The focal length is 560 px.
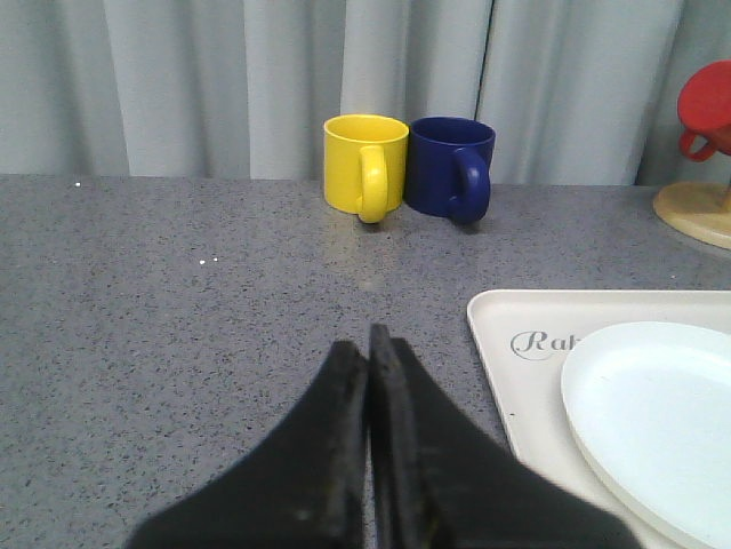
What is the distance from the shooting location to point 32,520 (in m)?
0.281

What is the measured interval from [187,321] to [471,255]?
258 mm

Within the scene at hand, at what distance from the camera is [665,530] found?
0.284 m

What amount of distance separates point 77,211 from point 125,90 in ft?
0.452

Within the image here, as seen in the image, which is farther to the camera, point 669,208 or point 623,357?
point 669,208

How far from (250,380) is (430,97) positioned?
39.1cm

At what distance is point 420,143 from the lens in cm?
56.7

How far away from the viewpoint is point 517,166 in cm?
68.0

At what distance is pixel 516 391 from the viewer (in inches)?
14.61

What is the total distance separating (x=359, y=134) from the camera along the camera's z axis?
0.619 meters

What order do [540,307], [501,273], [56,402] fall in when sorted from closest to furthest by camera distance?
[56,402] < [540,307] < [501,273]

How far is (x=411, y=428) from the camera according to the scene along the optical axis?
8.1 cm

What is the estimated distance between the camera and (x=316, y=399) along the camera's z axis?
93 mm

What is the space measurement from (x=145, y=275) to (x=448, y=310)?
25.5cm

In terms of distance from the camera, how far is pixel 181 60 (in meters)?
0.600

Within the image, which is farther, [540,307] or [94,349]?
[540,307]

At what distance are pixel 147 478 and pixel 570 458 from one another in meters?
0.237

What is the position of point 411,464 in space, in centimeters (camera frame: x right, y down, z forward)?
(0.6, 2.9, 7.6)

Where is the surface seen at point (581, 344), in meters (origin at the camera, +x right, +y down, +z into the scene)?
(0.147, 0.065, 0.383)

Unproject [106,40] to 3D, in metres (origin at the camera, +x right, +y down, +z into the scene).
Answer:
(-0.275, -0.220, 0.598)

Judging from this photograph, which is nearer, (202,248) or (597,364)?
(597,364)

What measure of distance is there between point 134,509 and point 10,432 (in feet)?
0.327

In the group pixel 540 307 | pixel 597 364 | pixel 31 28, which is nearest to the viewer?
pixel 597 364
